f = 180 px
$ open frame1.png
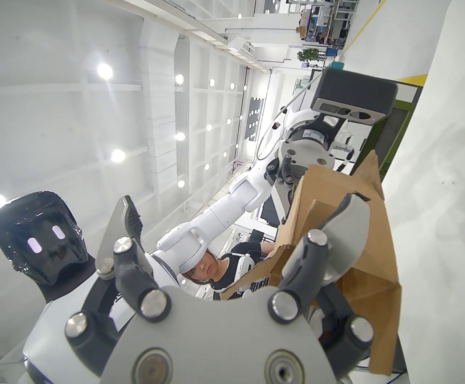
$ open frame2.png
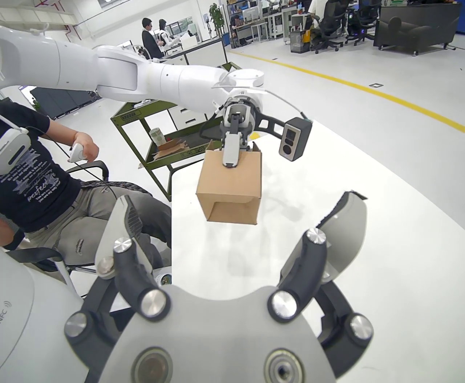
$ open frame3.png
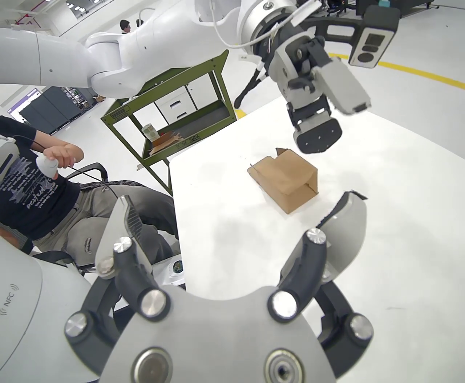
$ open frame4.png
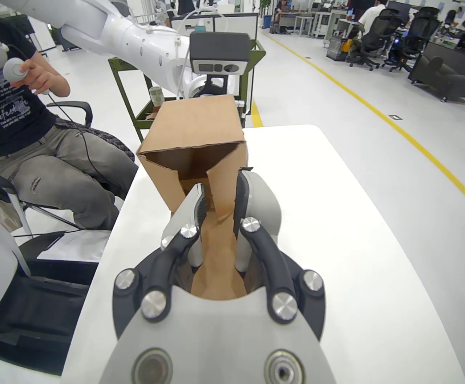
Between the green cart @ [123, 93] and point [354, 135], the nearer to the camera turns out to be the green cart @ [123, 93].
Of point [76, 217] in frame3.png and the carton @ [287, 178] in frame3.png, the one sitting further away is point [76, 217] in frame3.png.
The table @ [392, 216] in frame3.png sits 0.3m from the camera.
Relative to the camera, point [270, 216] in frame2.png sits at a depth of 0.4m.
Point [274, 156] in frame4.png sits 0.5m from the camera.
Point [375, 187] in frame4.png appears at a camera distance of 1.1m.
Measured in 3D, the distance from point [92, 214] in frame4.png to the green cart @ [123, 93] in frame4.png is 0.6m.
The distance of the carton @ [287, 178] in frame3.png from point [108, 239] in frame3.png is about 0.3m.
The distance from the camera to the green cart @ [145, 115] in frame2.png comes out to 0.9m.
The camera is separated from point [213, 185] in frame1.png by 7.0m.
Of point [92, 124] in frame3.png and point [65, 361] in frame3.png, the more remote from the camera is point [92, 124] in frame3.png.
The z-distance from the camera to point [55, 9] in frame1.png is 2.7m.
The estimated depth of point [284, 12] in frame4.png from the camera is 4.0m.
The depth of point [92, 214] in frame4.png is 0.6m.
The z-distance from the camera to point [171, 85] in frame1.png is 4.4m.
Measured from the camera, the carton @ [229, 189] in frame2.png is 0.2m away.
